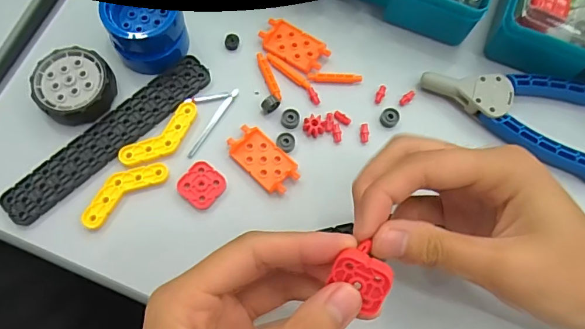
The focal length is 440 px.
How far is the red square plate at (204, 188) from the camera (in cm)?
27.6
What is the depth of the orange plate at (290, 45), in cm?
31.0
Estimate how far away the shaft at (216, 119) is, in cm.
29.2
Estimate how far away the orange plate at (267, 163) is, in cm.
28.2
